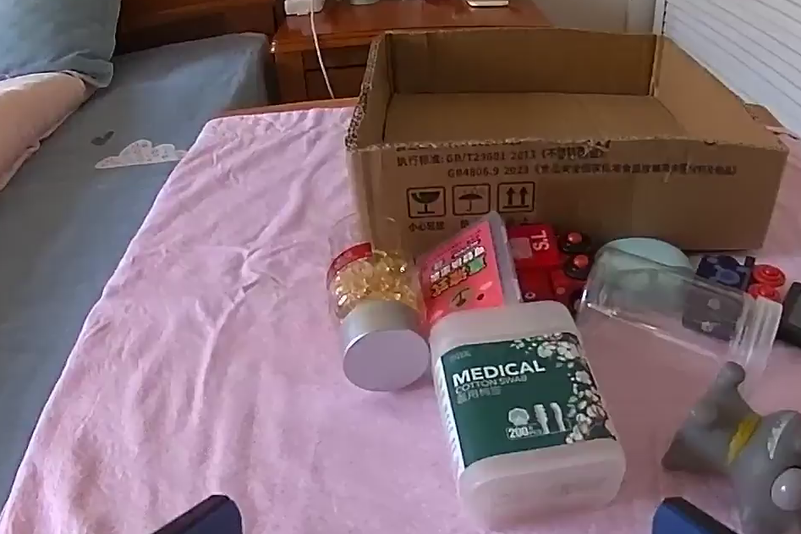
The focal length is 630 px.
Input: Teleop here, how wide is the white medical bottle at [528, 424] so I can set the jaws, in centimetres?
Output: about 6.0cm
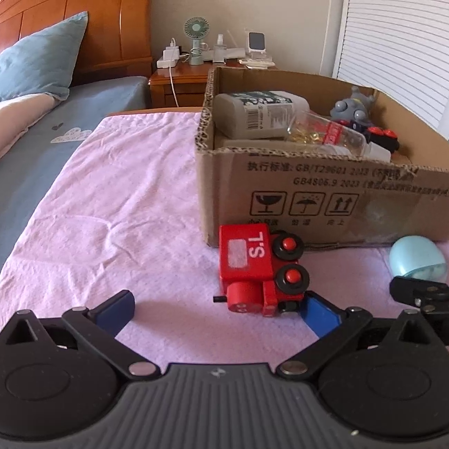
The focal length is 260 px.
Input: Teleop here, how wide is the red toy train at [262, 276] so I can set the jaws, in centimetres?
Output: about 4.8cm
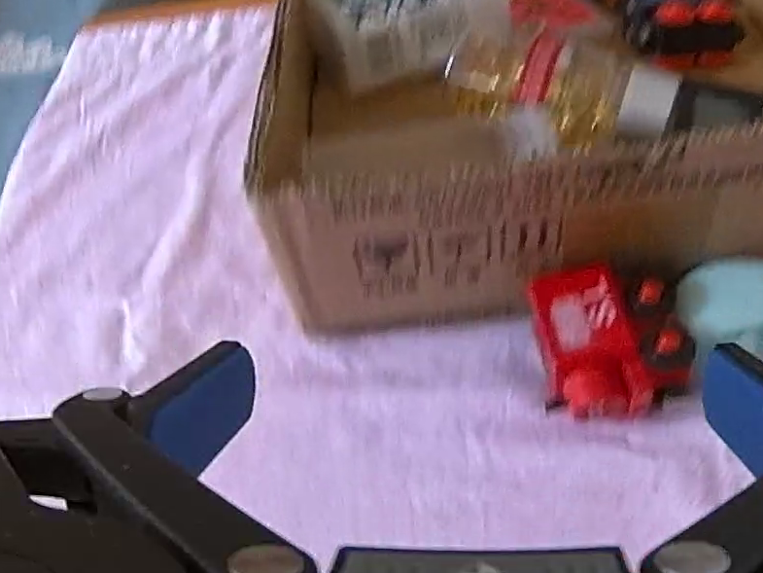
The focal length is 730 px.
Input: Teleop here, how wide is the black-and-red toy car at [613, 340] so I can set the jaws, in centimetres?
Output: about 4.8cm
